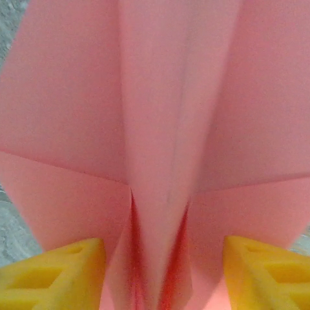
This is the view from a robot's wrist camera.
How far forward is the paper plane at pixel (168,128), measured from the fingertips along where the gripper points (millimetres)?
15
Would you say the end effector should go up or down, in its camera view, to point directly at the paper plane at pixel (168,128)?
up
